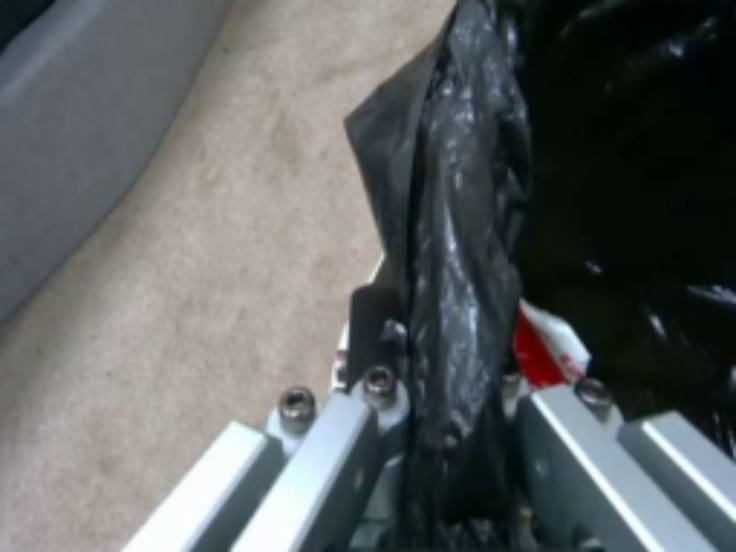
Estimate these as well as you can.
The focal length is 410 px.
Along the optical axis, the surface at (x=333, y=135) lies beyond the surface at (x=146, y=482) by 20.3 centimetres.
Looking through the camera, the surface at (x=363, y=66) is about 65.8 centimetres away.
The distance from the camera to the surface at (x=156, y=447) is 40.6 centimetres.
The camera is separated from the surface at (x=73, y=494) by 39.0 centimetres.
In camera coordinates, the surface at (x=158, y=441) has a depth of 41.0 centimetres.
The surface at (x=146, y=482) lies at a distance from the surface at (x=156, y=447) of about 2.6 centimetres.
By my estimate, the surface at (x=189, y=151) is 60.1 centimetres from the camera.
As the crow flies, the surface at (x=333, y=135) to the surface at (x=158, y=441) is 37.9 centimetres.
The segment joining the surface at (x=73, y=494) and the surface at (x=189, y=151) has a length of 37.3 centimetres.
